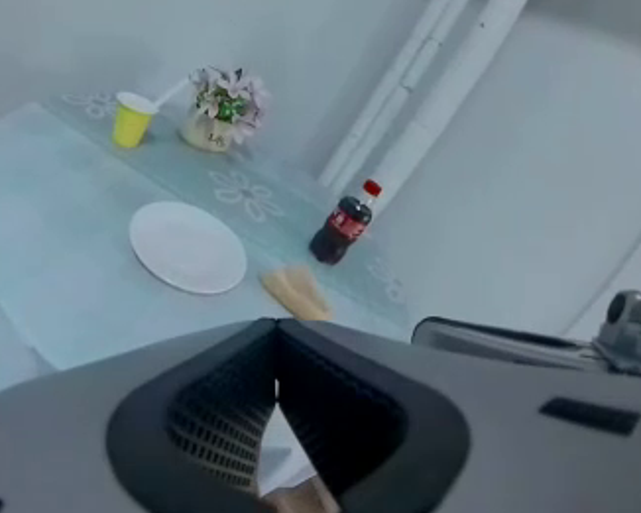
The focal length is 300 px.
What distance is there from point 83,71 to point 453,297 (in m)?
1.24

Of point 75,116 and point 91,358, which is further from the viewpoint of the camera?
point 75,116

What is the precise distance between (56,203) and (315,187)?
0.64 m

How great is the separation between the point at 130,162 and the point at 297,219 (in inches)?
13.03

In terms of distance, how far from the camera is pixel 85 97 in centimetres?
41.7

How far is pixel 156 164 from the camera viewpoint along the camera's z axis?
0.42m

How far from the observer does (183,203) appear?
0.40 m

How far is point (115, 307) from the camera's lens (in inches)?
9.06

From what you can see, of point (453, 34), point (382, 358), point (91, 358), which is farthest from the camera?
point (453, 34)

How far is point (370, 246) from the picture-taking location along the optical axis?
713mm

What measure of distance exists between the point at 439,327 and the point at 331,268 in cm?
35.2

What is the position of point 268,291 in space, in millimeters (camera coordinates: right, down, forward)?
(-65, 46, 383)

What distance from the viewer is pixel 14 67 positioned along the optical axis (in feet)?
1.44

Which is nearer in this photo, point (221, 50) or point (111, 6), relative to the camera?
point (111, 6)

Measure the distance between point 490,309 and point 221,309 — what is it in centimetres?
71.6

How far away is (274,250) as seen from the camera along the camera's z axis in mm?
458

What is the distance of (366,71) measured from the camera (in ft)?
3.42

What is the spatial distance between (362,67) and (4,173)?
1176 millimetres

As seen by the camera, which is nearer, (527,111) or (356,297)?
(356,297)

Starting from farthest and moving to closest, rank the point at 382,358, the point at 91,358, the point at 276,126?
the point at 276,126
the point at 91,358
the point at 382,358

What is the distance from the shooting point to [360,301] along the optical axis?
19.76 inches

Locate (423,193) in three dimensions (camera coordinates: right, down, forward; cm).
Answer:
(32.7, -18.6, 91.5)

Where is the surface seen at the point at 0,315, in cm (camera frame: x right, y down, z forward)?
(-23.8, 6.4, 15.6)
